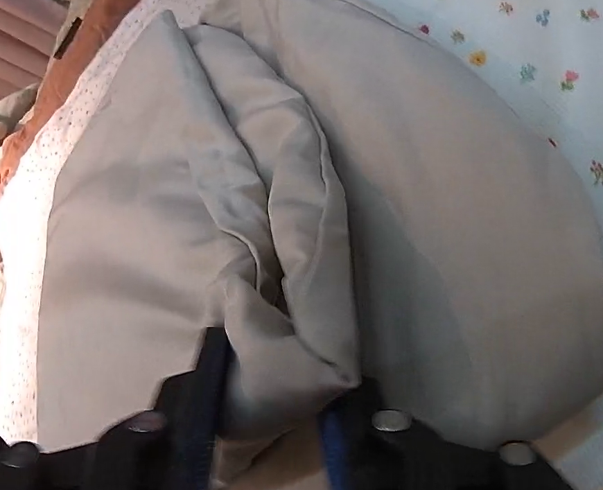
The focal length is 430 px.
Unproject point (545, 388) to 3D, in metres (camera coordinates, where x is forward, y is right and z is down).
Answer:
(0.112, 0.074, 0.043)

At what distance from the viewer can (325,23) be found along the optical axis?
17.9cm

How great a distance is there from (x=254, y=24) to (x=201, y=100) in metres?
0.068

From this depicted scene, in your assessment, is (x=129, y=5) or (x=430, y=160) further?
(x=129, y=5)

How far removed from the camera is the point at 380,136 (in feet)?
0.492

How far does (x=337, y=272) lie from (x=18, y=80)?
5.949ft

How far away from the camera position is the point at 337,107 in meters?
0.161

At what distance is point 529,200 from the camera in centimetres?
12.3

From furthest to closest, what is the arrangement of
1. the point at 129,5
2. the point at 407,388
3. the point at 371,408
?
the point at 129,5
the point at 407,388
the point at 371,408

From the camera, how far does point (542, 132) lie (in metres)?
0.127

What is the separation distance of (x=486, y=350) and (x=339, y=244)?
0.056m

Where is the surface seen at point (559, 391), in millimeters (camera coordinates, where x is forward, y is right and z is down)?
(110, 80, 45)

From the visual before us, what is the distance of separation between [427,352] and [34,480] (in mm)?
112

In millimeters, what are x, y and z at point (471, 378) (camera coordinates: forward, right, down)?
(121, 52, 40)

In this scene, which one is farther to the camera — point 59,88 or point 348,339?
point 59,88

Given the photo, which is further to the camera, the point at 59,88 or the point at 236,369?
the point at 59,88

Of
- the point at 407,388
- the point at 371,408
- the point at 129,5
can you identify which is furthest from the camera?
the point at 129,5

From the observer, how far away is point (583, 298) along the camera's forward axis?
10.9 cm

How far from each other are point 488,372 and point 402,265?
45 mm

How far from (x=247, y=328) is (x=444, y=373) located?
63 mm

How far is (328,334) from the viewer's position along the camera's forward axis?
10.5 cm

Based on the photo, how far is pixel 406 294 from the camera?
0.449ft

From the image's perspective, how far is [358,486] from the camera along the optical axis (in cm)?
7.2
